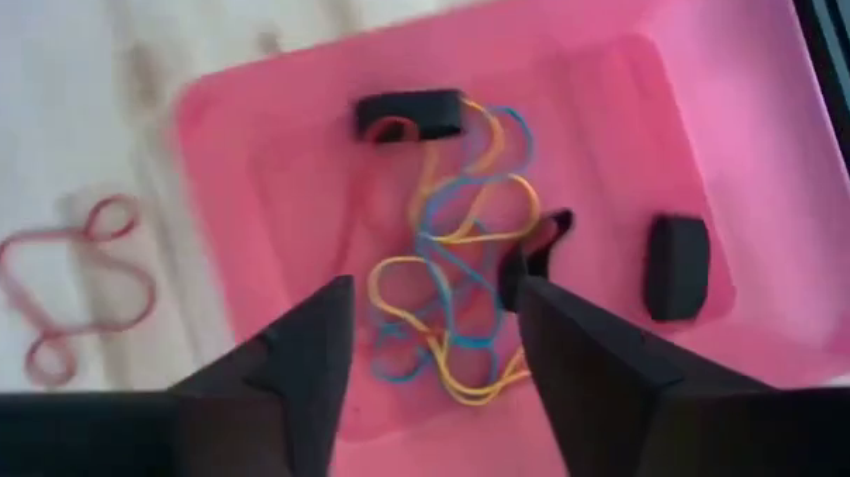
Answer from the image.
For a narrow frame that holds only half the photo, right or left, which half should go in so the small black block at [677, 268] is included? Format: JSON
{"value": "right"}
Seen from the wrist camera, if a straight sideways move brings the gripper against the small black block at [677, 268], which side of the small black block at [677, 268], left or right, gets touched? Format: JSON
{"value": "left"}
Which side edge of the image is the pink bin at [646, 62] close to, right or left? Format: JSON
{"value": "right"}
